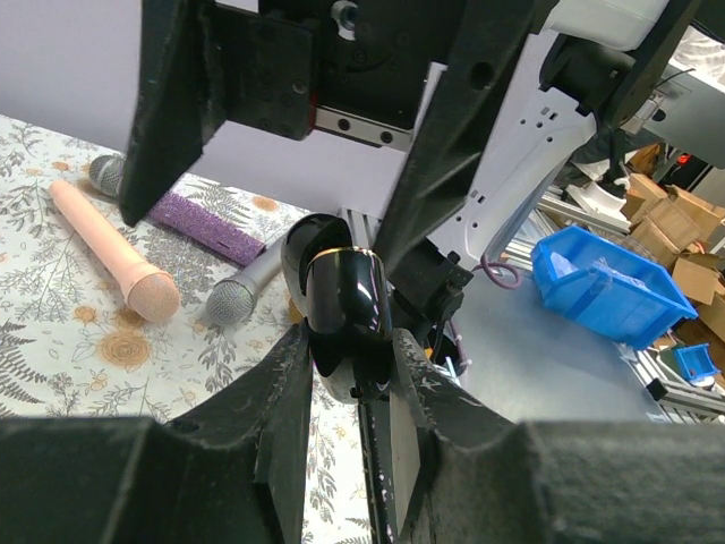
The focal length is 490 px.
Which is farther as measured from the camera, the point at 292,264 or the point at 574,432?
the point at 292,264

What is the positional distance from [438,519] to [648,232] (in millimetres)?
3581

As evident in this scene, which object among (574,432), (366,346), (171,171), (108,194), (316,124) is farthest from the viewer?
(108,194)

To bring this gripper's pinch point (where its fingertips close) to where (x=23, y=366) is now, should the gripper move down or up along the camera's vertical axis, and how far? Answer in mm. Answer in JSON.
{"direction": "down", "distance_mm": 58}

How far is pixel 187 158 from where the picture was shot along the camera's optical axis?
0.638 feet

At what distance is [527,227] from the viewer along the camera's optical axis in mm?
1173

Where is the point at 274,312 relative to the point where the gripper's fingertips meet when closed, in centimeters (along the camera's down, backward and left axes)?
(2.7, -42.3, 9.9)

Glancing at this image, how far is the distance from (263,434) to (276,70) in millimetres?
169

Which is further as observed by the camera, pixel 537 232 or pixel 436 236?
pixel 537 232

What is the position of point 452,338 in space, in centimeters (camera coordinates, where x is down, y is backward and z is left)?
(9.1, -67.1, -12.3)

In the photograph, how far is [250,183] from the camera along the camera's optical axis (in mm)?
806

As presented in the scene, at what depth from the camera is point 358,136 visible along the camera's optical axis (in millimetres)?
218

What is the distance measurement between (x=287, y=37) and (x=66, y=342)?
370 millimetres

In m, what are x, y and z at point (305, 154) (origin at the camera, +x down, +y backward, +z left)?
(-0.190, -0.792, 0.093)

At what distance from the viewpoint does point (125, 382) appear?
42.3cm

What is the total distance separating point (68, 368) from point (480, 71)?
412 mm

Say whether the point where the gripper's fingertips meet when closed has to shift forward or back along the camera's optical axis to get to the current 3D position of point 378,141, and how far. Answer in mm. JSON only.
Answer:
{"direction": "forward", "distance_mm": 67}

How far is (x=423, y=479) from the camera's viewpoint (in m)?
0.064

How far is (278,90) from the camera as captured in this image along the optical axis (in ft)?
0.673

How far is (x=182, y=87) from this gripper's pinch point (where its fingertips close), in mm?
111

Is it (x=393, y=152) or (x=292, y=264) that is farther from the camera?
(x=393, y=152)

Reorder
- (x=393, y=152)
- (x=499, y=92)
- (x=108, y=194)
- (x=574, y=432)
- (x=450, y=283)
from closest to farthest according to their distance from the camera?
1. (x=574, y=432)
2. (x=499, y=92)
3. (x=450, y=283)
4. (x=108, y=194)
5. (x=393, y=152)

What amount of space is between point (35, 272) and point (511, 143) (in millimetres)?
495

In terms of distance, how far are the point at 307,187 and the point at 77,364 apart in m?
0.491

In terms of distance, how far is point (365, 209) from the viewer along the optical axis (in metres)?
0.867

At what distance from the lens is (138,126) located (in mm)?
164

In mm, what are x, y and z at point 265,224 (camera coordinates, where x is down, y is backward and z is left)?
(-69, -713, 142)
